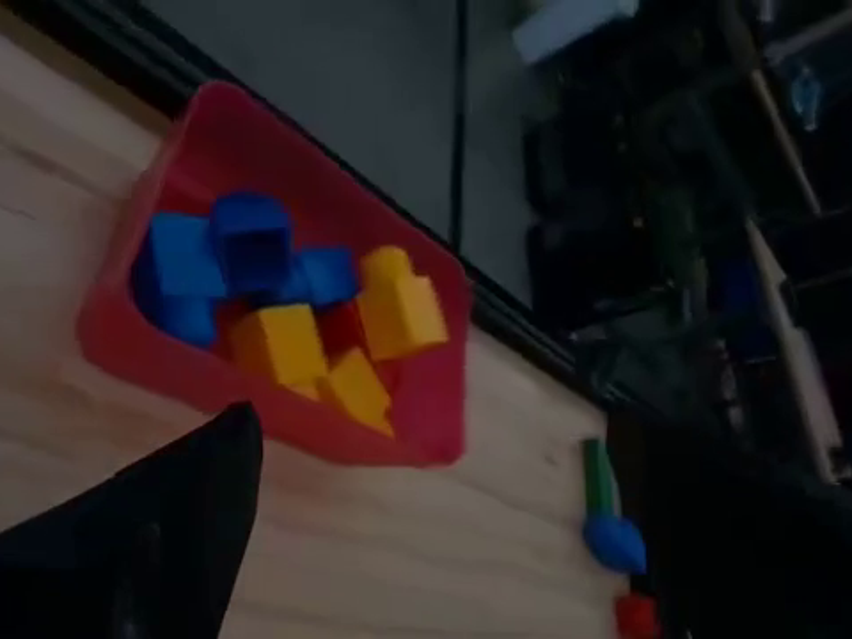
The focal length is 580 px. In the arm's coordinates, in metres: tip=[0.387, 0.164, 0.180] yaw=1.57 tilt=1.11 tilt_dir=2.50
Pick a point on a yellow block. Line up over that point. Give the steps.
Yellow block: pixel (400, 309)
Where the gripper would land: (52, 508)
Gap right in the image ≈ 0.120 m
Gap up in the image ≈ 0.108 m
Image right, in the arm's axes = (cos(yaw), sin(yaw)) = (cos(1.57), sin(1.57)) = (0.001, 1.000)
Image up, in the arm's axes = (-sin(yaw), cos(yaw)) = (-1.000, 0.001)
Move = gap right · image right + gap up · image up = 0.120 · (0.001, 1.000) + 0.108 · (-1.000, 0.001) = (-0.108, 0.120) m
New position = tip + move = (0.387, 0.164) + (-0.108, 0.120) = (0.279, 0.284) m
Distance to move = √((-0.108)² + 0.120²) = 0.161 m
Lined up before the move (within 0.02 m)? 0.161 ≥ 0.02, so no
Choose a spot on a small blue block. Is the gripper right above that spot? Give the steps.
Small blue block: pixel (613, 540)
Where the gripper would land: (52, 508)
Gap right in the image ≈ 0.431 m
Gap up in the image ≈ 0.016 m (as if seen from straight overhead; perspective puts the point's pixel below the landing spot)
Image right, in the arm's axes = (cos(yaw), sin(yaw)) = (cos(1.57), sin(1.57)) = (0.001, 1.000)
Image up, in the arm's axes = (-sin(yaw), cos(yaw)) = (-1.000, 0.001)
Move = gap right · image right + gap up · image up = 0.431 · (0.001, 1.000) + 0.016 · (-1.000, 0.001) = (-0.016, 0.431) m
New position = tip + move = (0.387, 0.164) + (-0.016, 0.431) = (0.371, 0.595) m
Distance to move = √((-0.016)² + 0.431²) = 0.431 m
Lined up (within 0.02 m)? 0.431 ≥ 0.02, so no
